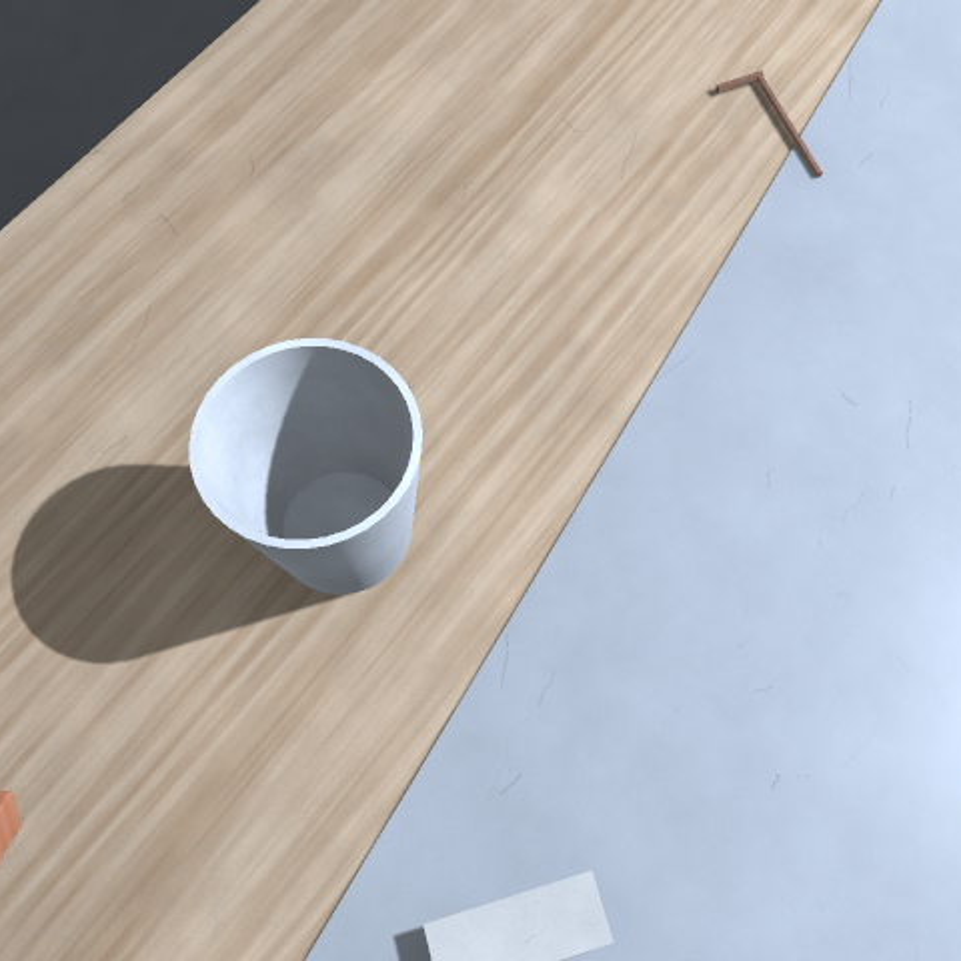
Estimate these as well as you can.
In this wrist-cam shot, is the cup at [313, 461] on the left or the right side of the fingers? Left
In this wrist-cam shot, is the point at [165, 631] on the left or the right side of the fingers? Left
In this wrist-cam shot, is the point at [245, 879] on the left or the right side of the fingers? Left
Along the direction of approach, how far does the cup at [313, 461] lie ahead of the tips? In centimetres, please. About 31 centimetres
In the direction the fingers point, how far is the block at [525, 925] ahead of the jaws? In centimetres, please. About 19 centimetres
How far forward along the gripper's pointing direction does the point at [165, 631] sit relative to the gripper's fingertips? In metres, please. About 0.27 metres
